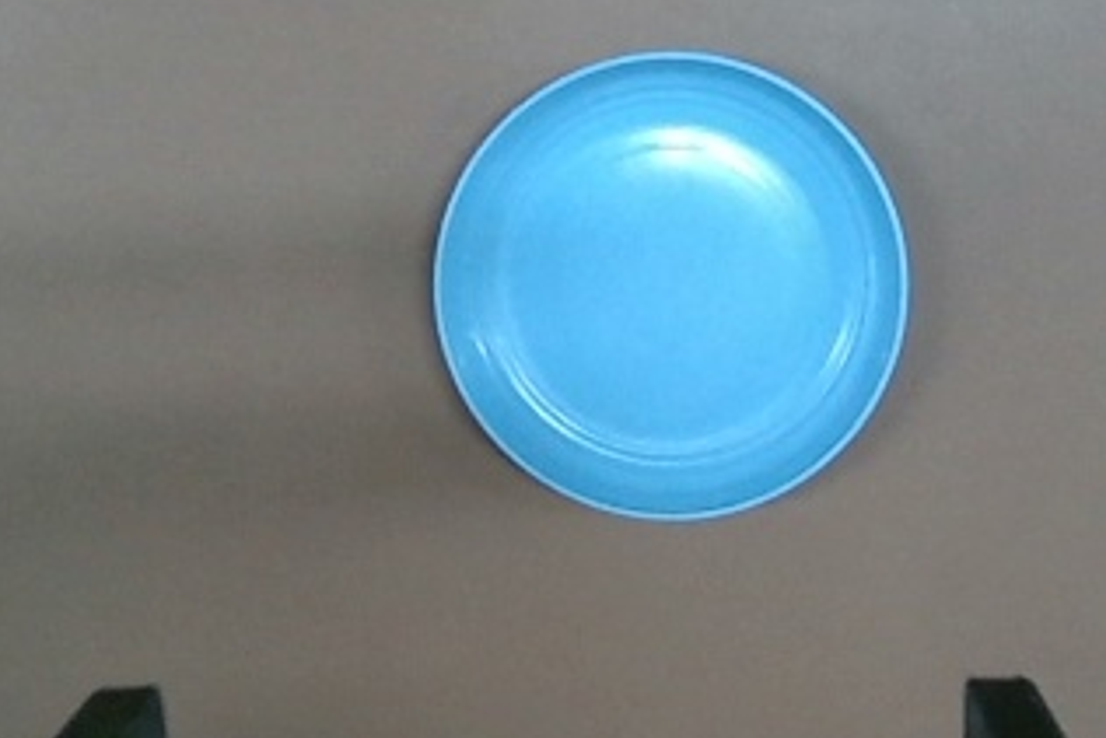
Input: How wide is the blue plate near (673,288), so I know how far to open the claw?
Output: About 20.0 centimeters across.
